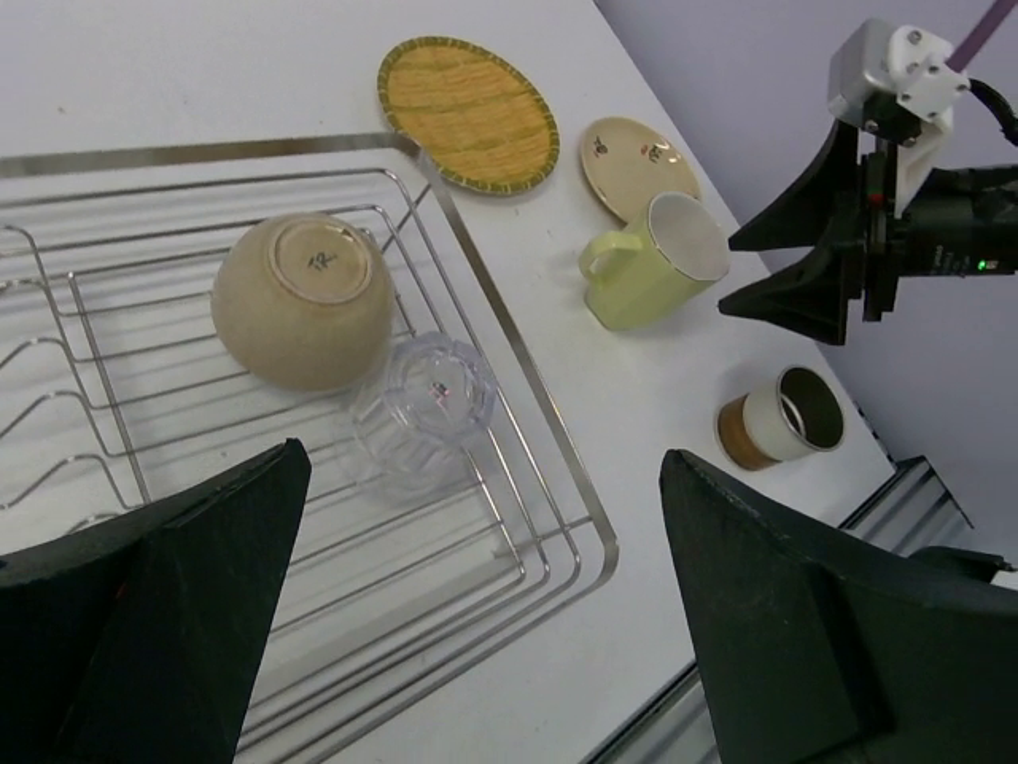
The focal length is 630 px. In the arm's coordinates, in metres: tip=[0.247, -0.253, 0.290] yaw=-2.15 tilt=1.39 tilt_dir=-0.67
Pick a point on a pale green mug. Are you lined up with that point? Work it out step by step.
Pale green mug: at (644, 269)
Going straight down, the gripper lands at: (294, 607)
Offset right in the image ≈ 0.207 m
Offset up in the image ≈ 0.252 m
Image right, in the arm's axes = (cos(yaw), sin(yaw)) = (cos(-2.15), sin(-2.15)) = (-0.547, -0.837)
Image up, in the arm's axes = (-sin(yaw), cos(yaw)) = (0.837, -0.547)
Move = offset right · image right + offset up · image up = 0.207 · (-0.547, -0.837) + 0.252 · (0.837, -0.547) = (0.098, -0.311) m
Goal = tip + move = (0.247, -0.253) + (0.098, -0.311) = (0.345, -0.564) m
Distance to move = √(0.098² + (-0.311)²) = 0.326 m
Lined up (within 0.02 m)? 0.326 ≥ 0.02, so no
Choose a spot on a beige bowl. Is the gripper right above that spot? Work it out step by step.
Beige bowl: at (303, 293)
Going straight down, the gripper lands at: (294, 607)
Offset right in the image ≈ -0.035 m
Offset up in the image ≈ 0.156 m
Image right, in the arm's axes = (cos(yaw), sin(yaw)) = (cos(-2.15), sin(-2.15)) = (-0.547, -0.837)
Image up, in the arm's axes = (-sin(yaw), cos(yaw)) = (0.837, -0.547)
Move = offset right · image right + offset up · image up = -0.035 · (-0.547, -0.837) + 0.156 · (0.837, -0.547) = (0.150, -0.056) m
Goal = tip + move = (0.247, -0.253) + (0.150, -0.056) = (0.397, -0.309) m
Distance to move = √(0.150² + (-0.056)²) = 0.160 m
Lined up (within 0.02 m)? 0.160 ≥ 0.02, so no
